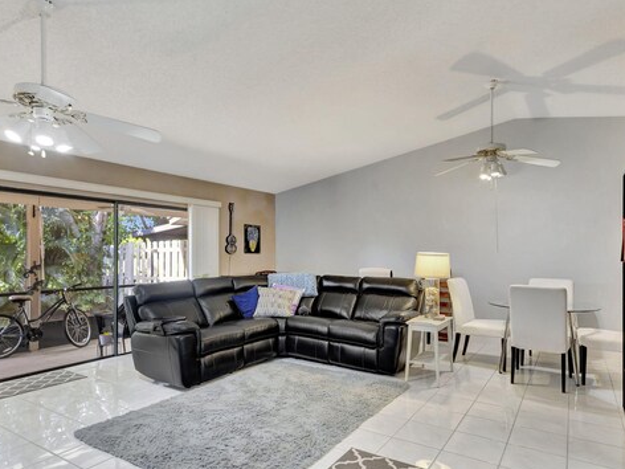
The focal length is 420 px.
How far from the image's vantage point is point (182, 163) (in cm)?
565

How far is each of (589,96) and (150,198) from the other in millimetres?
5390

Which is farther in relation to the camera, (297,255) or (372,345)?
(297,255)

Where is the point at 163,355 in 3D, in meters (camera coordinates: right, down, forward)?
(-1.37, 1.12, 3.90)

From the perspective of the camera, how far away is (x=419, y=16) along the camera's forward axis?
2968 mm

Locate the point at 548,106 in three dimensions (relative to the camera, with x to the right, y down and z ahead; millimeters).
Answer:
(2855, -1541, 5051)

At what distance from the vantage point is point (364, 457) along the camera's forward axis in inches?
101

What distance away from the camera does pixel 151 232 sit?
609 cm

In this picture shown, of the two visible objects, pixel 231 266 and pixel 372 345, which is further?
pixel 231 266

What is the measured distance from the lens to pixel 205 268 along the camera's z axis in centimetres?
647

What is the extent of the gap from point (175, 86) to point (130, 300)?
7.21 feet

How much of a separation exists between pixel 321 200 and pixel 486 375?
13.4 feet

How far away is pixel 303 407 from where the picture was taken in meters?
3.37

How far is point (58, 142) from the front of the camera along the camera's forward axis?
260 cm

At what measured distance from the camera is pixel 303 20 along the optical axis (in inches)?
112

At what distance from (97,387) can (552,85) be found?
541 centimetres

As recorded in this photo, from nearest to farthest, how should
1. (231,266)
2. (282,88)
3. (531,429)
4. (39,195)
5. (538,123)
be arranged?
(531,429) → (282,88) → (39,195) → (538,123) → (231,266)

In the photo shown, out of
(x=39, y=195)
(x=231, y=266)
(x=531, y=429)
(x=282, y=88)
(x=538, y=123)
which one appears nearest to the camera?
(x=531, y=429)

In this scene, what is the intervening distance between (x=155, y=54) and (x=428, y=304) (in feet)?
11.0

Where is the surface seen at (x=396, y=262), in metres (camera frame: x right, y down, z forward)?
(1.33, 0.45, 6.62)

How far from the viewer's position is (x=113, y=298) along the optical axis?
211 inches

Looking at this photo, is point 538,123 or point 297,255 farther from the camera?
point 297,255

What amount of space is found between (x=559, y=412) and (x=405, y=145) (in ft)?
13.2
